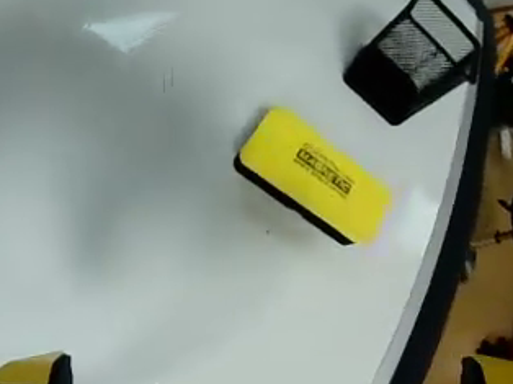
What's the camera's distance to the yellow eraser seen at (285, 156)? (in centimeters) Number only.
22.3
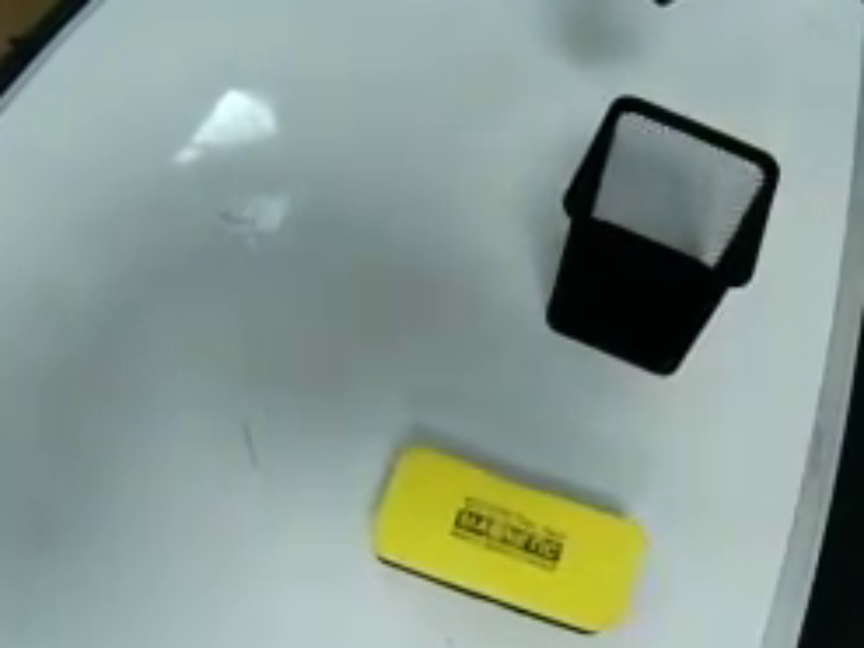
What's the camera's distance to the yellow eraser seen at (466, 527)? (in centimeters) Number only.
29.9
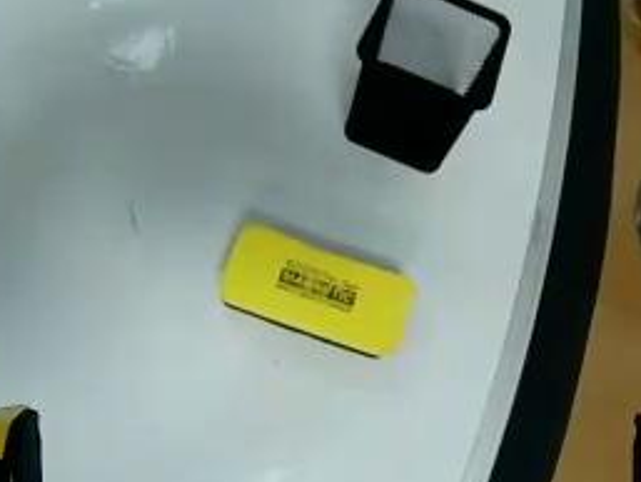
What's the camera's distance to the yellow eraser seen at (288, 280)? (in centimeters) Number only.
29.9
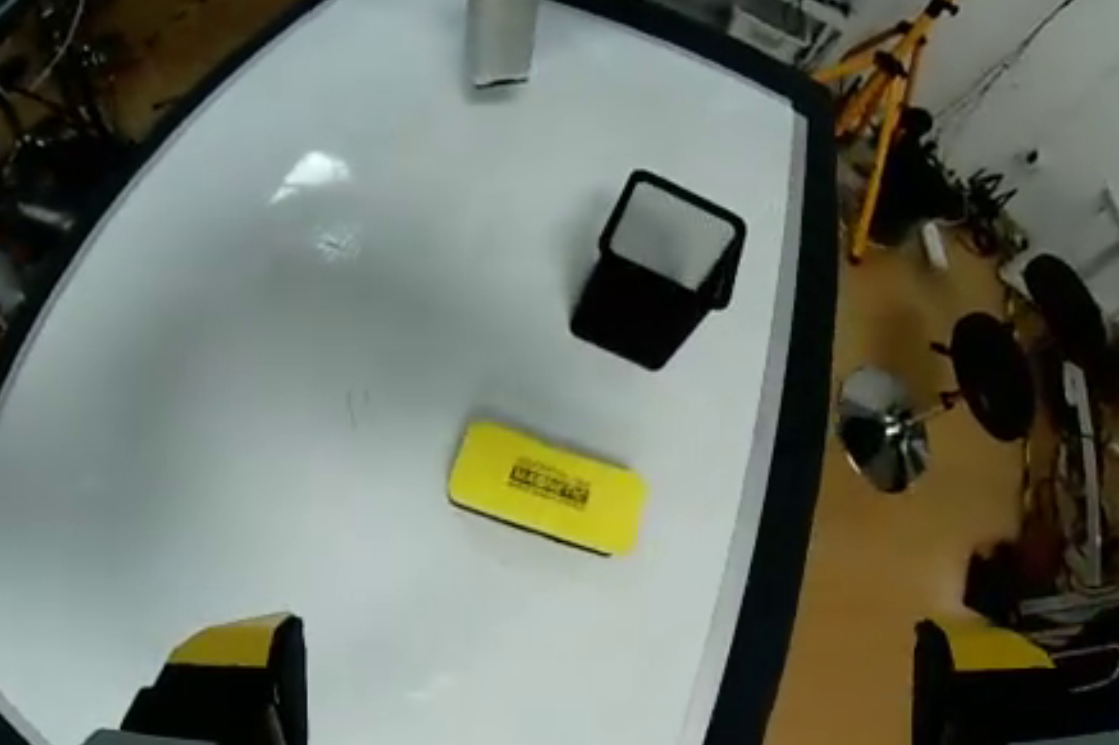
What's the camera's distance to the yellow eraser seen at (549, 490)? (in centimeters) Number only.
29.9
